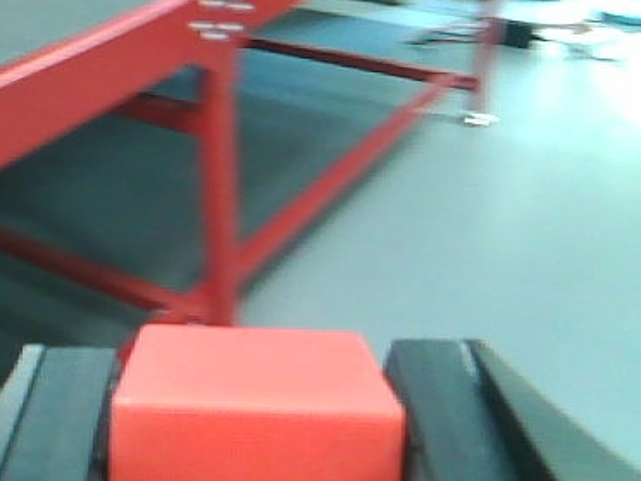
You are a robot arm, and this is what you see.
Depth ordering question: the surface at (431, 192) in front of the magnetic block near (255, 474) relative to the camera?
No.

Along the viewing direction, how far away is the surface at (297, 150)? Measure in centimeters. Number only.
242.6

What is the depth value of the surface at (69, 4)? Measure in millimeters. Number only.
1115

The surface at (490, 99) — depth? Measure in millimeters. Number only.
2759

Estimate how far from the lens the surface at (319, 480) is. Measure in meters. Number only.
0.105

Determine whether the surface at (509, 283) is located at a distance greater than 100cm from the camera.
Yes.

